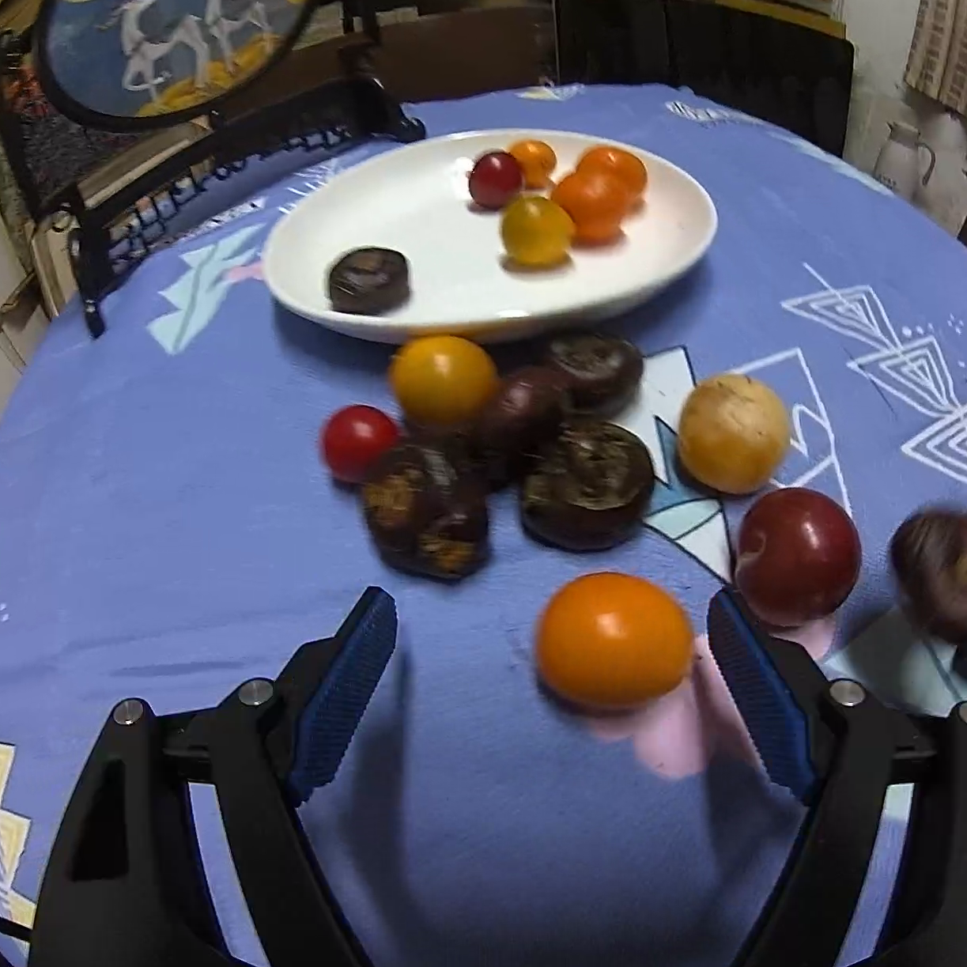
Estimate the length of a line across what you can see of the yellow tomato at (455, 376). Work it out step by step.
True size ≈ 3.7 cm
Opposite edges: (393, 395), (494, 365)
Size in the image = √((494 − 393)² + (395 − 365)²) = 105 px
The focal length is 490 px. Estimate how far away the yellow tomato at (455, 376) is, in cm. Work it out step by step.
Depth = focal length × true size / size in the image = 490 × 3.7 / 105 = 17.3 cm
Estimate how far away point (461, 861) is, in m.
0.096
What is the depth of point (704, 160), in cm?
35.0
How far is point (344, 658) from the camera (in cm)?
8.4
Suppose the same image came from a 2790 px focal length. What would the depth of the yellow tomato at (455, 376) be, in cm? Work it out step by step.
Depth = focal length × true size / size in the image = 2790 × 3.7 / 105 = 98.3 cm
